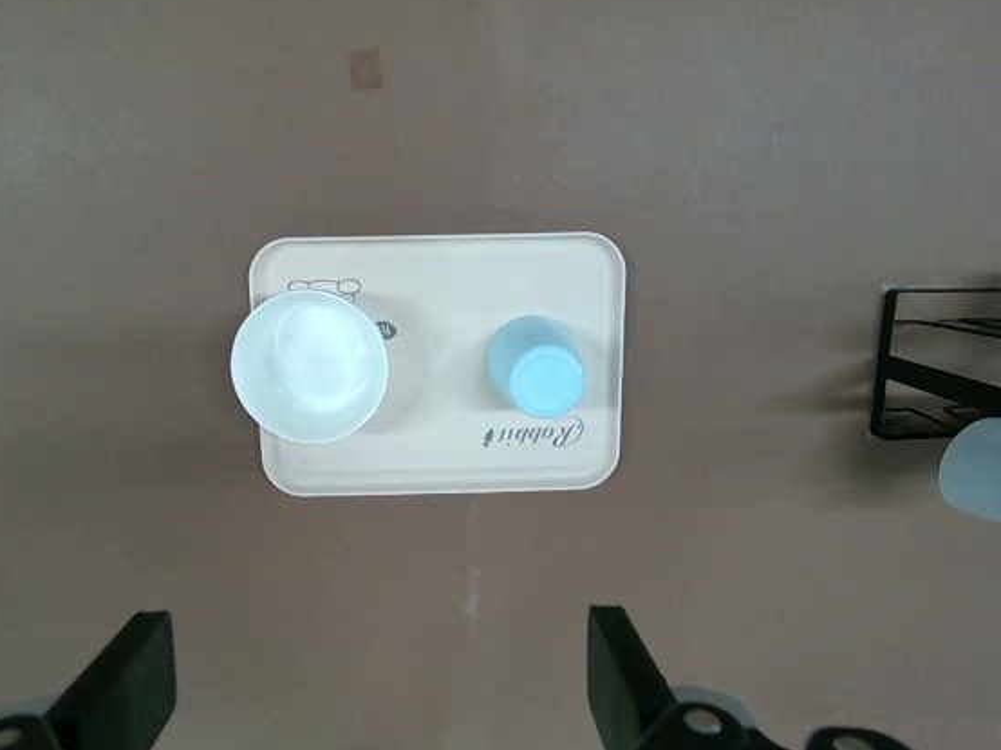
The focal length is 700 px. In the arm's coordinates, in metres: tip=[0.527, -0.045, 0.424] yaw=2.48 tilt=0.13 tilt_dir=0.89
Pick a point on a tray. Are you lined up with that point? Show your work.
Tray: at (441, 458)
Going straight down, the gripper lands at: (416, 318)
Offset right in the picture: about 0.019 m
Offset up in the picture: about -0.122 m
Picture right, in the arm's axes = (cos(yaw), sin(yaw)) = (cos(2.48), sin(2.48)) = (-0.789, 0.614)
Picture up, in the arm's axes = (-sin(yaw), cos(yaw)) = (-0.614, -0.789)
Move = offset right * picture right + offset up * picture up = 0.019 * (-0.789, 0.614) + (-0.122) * (-0.614, -0.789) = (0.060, 0.108) m
Goal = tip + move = (0.527, -0.045) + (0.060, 0.108) = (0.587, 0.063) m
Length of the move = sqrt(0.060^2 + 0.108^2) = 0.124 m
Lined up (within 0.02 m)? 0.124 >= 0.02, so no
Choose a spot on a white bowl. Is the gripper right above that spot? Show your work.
White bowl: at (309, 365)
Going straight down, the gripper lands at: (416, 318)
Offset right in the picture: about -0.088 m
Offset up in the picture: about -0.034 m
Picture right, in the arm's axes = (cos(yaw), sin(yaw)) = (cos(2.48), sin(2.48)) = (-0.789, 0.614)
Picture up, in the arm's axes = (-sin(yaw), cos(yaw)) = (-0.614, -0.789)
Move = offset right * picture right + offset up * picture up = -0.088 * (-0.789, 0.614) + (-0.034) * (-0.614, -0.789) = (0.090, -0.027) m
Goal = tip + move = (0.527, -0.045) + (0.090, -0.027) = (0.617, -0.072) m
Length of the move = sqrt(0.090^2 + (-0.027)^2) = 0.094 m
Lined up (within 0.02 m)? 0.094 >= 0.02, so no
